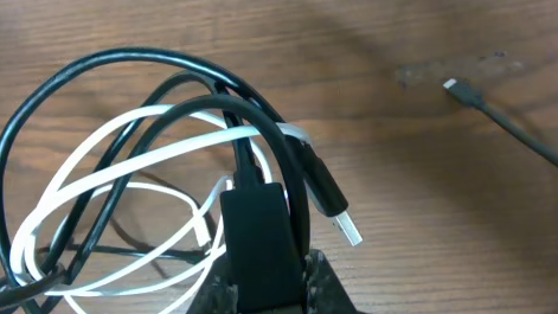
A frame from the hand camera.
I want to know how far the surface at (346, 274) is from the camera. Use inches. Digits only.
Answer:
9.8
I want to know how far the surface at (301, 113) is from the camera. Use inches. Digits only.
Answer:
10.7
I want to know how far the surface at (210, 19) is from the camera. Use inches. Digits only.
Answer:
11.6
I want to know how far the surface at (543, 251) is from the camera. Use inches. Digits only.
Answer:
9.4
